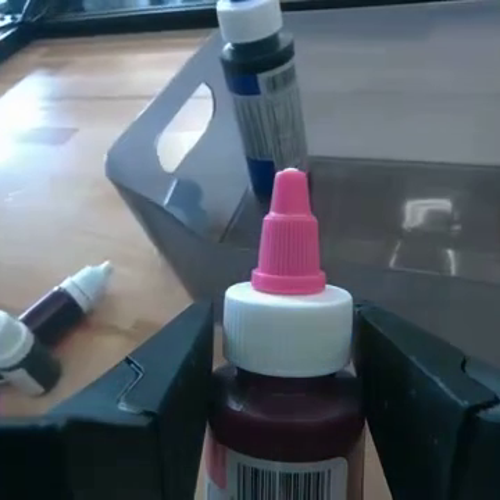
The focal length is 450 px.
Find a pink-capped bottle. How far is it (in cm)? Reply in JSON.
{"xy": [285, 439], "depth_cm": 8.0}
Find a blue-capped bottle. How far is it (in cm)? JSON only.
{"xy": [257, 50], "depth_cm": 21.8}
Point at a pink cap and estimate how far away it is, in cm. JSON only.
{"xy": [288, 275], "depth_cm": 8.8}
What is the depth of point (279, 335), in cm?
8.4
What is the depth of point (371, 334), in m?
0.091
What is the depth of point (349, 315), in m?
0.089
